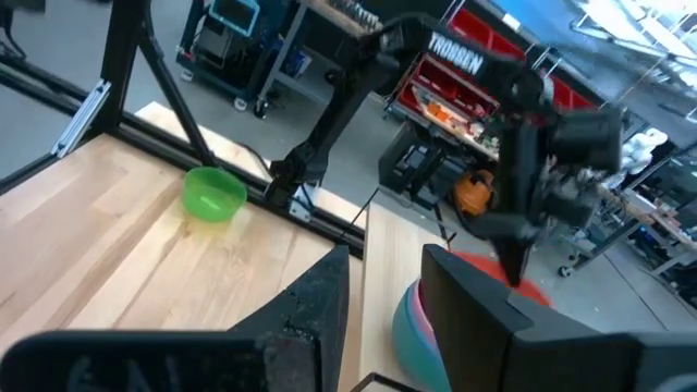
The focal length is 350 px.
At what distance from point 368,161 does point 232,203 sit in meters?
2.720

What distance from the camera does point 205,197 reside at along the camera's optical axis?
69.2cm

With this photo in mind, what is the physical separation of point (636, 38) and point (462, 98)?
227.5 cm

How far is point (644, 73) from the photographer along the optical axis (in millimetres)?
4626

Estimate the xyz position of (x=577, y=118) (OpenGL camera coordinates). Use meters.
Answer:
(0.263, 0.092, -0.404)

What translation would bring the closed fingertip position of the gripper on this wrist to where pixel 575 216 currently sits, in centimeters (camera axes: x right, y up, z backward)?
(25.5, -0.2, -30.2)

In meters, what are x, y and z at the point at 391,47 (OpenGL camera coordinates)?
(0.065, 0.230, -0.538)

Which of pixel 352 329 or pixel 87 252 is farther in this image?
pixel 352 329

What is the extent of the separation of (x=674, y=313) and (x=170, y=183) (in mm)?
6464

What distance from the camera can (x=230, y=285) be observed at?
0.582 metres

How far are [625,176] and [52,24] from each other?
4.605m

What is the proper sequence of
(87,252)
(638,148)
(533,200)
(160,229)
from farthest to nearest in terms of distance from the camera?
(638,148)
(160,229)
(87,252)
(533,200)

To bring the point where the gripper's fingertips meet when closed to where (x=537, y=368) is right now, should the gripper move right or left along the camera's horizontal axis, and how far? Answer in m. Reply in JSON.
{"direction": "right", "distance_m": 0.017}

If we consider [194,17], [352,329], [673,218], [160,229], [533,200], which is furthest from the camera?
[673,218]

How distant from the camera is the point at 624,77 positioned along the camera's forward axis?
15.381 ft

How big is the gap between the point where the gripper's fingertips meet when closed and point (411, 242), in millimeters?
596

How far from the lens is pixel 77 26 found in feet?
8.047

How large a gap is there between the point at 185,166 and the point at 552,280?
3.746 metres

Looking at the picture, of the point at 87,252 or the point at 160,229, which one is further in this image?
the point at 160,229

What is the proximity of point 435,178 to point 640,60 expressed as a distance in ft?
12.106

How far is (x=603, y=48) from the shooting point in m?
4.541

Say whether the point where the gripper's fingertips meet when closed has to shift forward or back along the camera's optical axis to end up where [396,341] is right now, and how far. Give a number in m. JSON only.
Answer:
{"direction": "forward", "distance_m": 0.323}

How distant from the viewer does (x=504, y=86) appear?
0.436 meters

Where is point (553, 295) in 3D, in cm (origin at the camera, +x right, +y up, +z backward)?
(190.0, -90.0, -325.7)

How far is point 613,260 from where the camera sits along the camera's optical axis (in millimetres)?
5169

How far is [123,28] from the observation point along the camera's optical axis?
0.570 m

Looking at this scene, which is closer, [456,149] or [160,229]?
[160,229]
